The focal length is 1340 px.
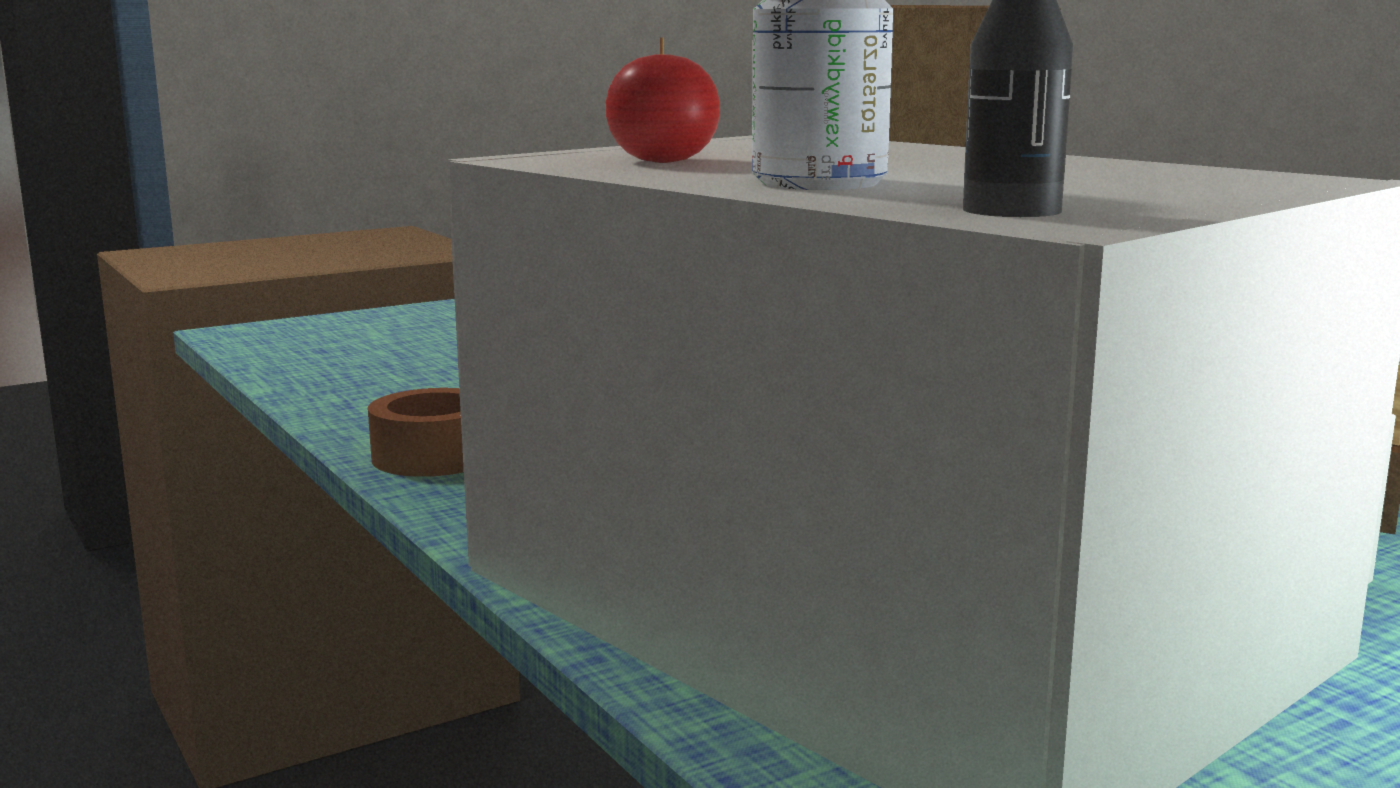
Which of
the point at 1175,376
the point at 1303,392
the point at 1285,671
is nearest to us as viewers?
the point at 1175,376

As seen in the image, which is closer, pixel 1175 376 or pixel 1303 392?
pixel 1175 376

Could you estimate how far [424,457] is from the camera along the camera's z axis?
1123 mm

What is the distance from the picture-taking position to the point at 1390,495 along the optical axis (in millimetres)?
988

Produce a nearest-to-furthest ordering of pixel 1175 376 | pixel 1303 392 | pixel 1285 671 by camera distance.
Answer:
pixel 1175 376 < pixel 1303 392 < pixel 1285 671

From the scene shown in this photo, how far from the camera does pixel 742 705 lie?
737 mm

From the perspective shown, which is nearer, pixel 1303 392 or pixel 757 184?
pixel 1303 392

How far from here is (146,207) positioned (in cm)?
323.4

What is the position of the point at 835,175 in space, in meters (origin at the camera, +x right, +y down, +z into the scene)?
(0.070, -0.113, 0.698)

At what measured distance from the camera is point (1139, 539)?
0.590 meters

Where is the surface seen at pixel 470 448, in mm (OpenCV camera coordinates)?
(-154, 37, 904)

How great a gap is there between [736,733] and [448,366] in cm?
85.4

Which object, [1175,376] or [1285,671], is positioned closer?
[1175,376]

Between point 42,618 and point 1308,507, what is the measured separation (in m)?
2.849

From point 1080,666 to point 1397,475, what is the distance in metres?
0.536

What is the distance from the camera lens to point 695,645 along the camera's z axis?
759 millimetres

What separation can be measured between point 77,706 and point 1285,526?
242.3cm

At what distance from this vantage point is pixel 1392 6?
3.683 metres

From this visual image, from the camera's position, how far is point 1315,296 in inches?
26.10

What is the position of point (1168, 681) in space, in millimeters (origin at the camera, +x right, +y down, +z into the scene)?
(222, 136, 637)

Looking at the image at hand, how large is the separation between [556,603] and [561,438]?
0.373ft

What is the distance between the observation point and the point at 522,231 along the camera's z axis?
0.812 metres

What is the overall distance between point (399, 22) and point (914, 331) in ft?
15.057
